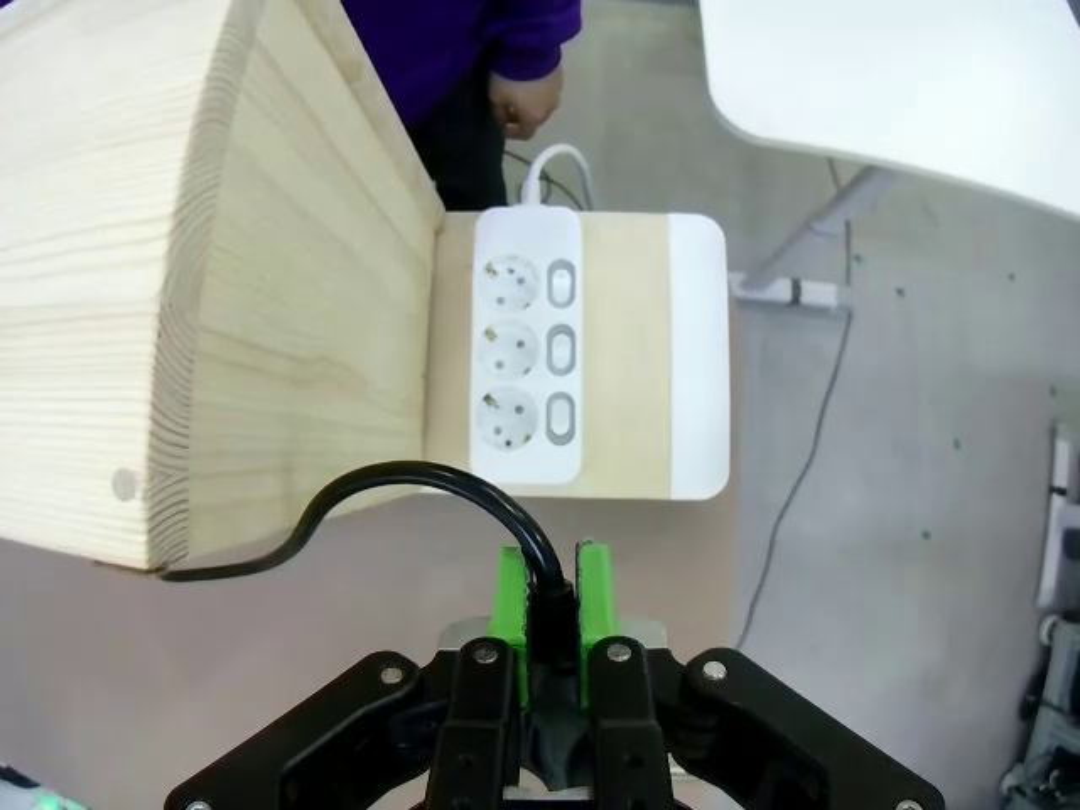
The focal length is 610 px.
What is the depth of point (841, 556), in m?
1.317
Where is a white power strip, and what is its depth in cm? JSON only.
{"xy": [527, 388], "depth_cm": 36.9}
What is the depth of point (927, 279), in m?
1.354
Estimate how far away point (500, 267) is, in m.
0.383
